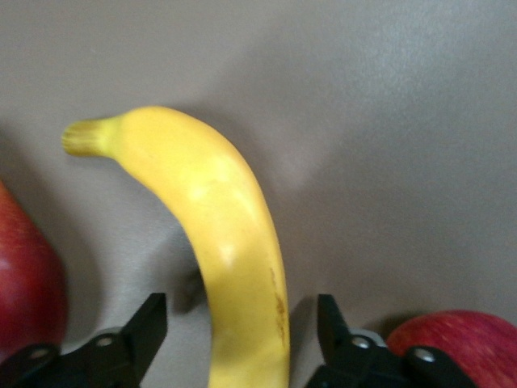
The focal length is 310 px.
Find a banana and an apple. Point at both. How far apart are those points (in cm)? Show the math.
Banana: at (178, 157), depth ≈ 12.2 cm
Apple: at (33, 282), depth ≈ 12.7 cm
Gap in the image plane ≈ 7.9 cm
Depth gap = 12.7 − 12.2 = 0.5 cm
Distance = √(gap in the image plane² + depth gap²) = √(7.9² + 0.5²) = 7.9 cm
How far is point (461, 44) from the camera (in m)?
0.148
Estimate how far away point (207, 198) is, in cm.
11.9
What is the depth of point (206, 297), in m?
0.160
